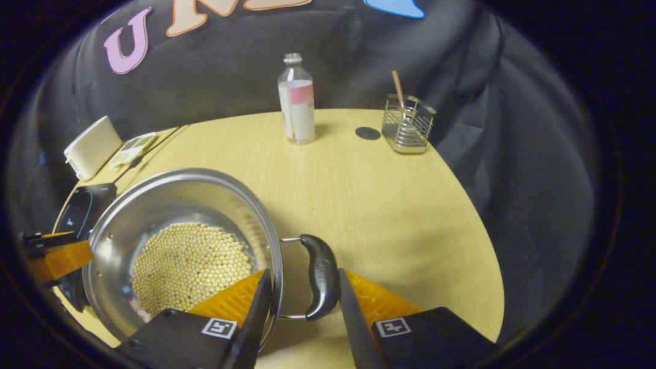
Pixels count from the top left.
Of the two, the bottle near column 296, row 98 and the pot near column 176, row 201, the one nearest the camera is the pot.
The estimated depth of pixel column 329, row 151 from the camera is 34.3 cm.
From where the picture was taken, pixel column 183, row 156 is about 34.2 cm away.
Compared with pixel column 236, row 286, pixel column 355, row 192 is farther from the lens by 17.0 cm.
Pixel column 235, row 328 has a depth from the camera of 5.4 cm.
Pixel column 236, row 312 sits 7.2 cm from the camera.
